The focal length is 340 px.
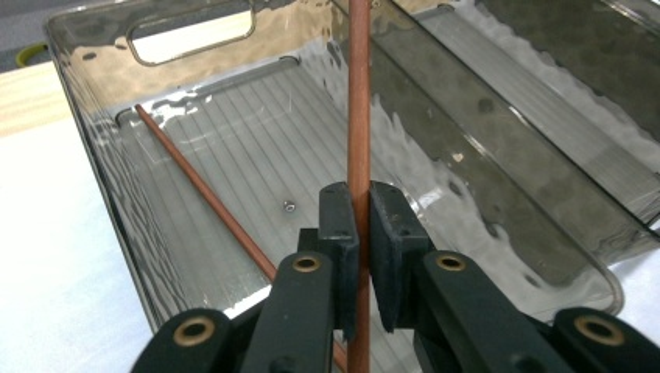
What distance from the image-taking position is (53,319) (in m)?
0.172

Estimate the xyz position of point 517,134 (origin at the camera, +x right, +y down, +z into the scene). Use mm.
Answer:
(99, -28, 177)

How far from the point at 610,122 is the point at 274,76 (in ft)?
0.901

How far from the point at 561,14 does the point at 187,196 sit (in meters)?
0.317

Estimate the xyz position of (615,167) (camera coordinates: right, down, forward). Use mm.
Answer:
(222, -15, 260)

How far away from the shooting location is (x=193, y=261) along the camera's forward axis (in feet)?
0.634

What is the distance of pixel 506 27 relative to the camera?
31.1cm

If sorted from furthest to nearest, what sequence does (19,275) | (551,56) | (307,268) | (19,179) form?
1. (551,56)
2. (19,179)
3. (19,275)
4. (307,268)

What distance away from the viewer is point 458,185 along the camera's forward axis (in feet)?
0.602

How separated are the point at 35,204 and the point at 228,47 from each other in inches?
6.40

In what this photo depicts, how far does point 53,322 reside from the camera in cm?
17.2

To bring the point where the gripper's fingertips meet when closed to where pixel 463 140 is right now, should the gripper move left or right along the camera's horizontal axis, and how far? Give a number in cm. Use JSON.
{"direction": "right", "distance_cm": 5.6}

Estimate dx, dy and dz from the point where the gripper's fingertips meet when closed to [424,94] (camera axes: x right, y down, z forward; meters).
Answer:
(0.040, -0.056, 0.064)

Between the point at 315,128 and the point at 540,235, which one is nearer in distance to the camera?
the point at 540,235

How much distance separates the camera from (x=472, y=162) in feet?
0.550

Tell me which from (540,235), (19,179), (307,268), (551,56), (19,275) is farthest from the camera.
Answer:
(551,56)

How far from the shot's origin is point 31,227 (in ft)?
0.640

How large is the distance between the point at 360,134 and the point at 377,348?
0.137 m

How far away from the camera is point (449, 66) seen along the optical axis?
0.198 m

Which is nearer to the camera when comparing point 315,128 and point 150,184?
point 150,184

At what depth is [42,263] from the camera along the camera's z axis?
185 mm

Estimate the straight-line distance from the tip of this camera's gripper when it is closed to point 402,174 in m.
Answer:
0.119

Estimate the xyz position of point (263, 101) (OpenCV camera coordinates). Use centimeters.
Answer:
(-5.1, -6.6, 26.1)

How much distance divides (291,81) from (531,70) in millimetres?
220

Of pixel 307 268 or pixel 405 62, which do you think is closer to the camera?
pixel 307 268

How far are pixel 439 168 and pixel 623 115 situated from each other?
0.612 feet

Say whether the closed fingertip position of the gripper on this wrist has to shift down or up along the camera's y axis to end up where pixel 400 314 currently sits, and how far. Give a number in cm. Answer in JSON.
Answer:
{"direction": "down", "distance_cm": 2.1}
